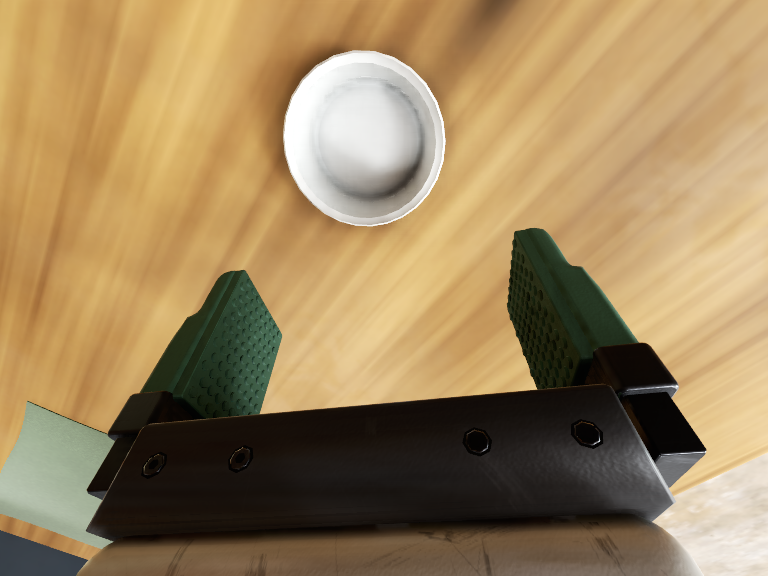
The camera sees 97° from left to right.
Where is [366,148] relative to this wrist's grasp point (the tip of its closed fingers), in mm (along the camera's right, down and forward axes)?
(-8, -69, 36)

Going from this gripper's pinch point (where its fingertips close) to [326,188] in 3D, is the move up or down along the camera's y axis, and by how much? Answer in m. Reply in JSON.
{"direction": "up", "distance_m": 0.050}

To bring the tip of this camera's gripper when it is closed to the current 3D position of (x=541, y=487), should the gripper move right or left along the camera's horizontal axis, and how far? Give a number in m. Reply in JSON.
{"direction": "right", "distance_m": 0.024}

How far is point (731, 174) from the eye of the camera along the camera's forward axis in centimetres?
16.7

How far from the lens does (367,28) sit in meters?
0.147

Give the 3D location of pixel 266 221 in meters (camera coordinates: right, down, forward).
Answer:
(-0.066, -0.037, 0.190)

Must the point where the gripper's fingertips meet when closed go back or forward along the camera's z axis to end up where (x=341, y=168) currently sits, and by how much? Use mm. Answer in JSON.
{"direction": "forward", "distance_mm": 41}

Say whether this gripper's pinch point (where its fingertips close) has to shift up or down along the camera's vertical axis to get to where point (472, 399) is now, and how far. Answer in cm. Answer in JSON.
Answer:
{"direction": "down", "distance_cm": 2.0}

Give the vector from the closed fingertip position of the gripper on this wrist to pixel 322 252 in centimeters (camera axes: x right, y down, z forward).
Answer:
(-3.5, -2.1, 6.6)

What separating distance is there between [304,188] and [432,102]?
6.6cm

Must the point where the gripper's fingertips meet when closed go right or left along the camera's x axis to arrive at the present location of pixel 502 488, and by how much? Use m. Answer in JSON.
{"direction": "right", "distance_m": 0.019}

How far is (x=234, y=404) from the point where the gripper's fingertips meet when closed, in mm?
64

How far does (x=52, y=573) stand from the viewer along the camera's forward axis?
48.5cm

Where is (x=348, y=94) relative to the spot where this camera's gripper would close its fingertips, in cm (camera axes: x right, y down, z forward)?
(-1.6, -9.0, 2.5)

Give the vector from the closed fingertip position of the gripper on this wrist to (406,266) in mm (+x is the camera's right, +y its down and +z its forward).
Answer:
(14, -13, 68)

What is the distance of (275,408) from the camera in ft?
0.860

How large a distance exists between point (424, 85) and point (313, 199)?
6.7 cm

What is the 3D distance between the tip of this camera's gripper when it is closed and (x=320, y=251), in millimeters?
78

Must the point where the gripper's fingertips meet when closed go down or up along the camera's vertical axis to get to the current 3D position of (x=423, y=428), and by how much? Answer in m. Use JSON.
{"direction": "down", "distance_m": 0.025}

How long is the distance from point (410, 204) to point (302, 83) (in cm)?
6.6
